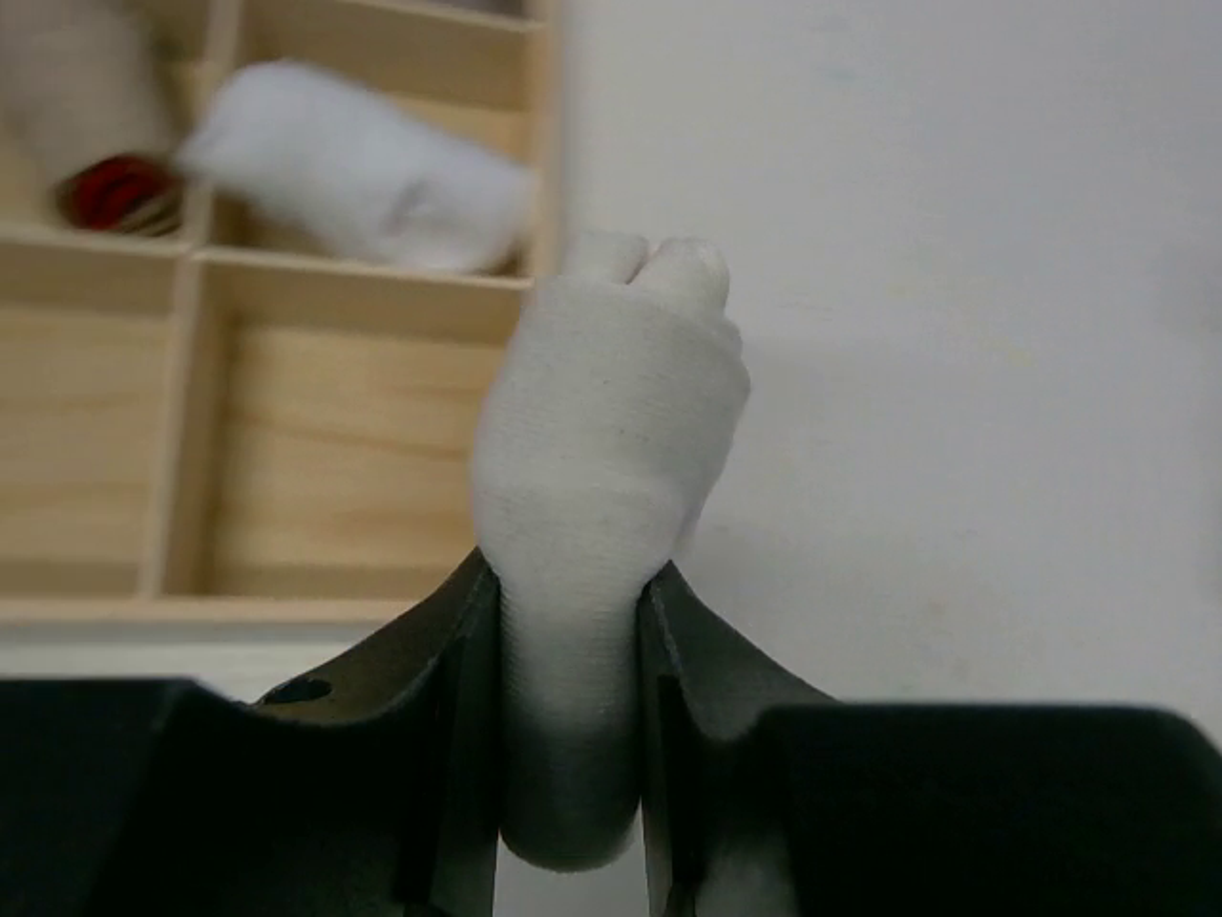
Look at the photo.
Do you know how wide the white sock at 298,142 is? Answer in centimetres. Roughly is fine. Say it as you would aloud.
five centimetres

Could you estimate how far the white sock at 298,142 is from the camera? Answer in centimetres. Roughly is fine. Say it as you would aloud.
twenty-four centimetres

